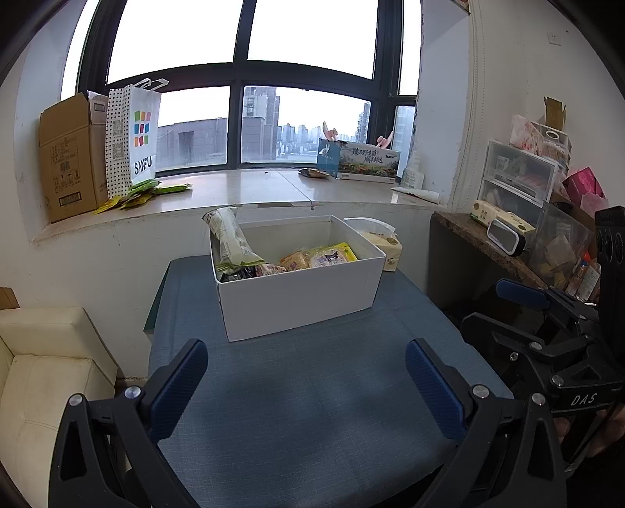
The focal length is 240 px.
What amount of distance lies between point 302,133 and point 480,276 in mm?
1269

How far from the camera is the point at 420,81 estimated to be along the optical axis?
71.7 cm

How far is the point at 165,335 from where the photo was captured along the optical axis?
0.360 meters

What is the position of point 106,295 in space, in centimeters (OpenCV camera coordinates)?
(-61.5, 7.4, 53.7)

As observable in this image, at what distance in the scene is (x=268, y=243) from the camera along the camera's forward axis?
0.534m

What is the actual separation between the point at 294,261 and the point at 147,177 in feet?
2.574

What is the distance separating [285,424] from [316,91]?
1.247 meters

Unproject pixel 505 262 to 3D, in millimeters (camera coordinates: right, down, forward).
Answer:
(557, -24, 510)

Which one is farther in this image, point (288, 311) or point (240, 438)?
point (288, 311)

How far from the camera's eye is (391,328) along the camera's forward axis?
0.431 meters

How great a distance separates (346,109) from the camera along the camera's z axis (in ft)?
3.323

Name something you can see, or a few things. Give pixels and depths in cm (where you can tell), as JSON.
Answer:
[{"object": "blue table", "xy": [312, 410], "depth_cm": 28.7}, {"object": "long green-white bag", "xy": [229, 240], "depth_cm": 36.8}, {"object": "cluttered shelf", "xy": [519, 218]}, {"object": "white open box", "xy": [300, 301], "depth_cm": 38.2}]

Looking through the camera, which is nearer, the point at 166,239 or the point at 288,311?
the point at 288,311

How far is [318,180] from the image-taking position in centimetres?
86.1

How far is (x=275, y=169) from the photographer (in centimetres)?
99.7

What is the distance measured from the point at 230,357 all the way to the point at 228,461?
6.59 inches

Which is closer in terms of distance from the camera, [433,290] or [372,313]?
[372,313]

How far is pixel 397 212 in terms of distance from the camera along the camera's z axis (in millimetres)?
726
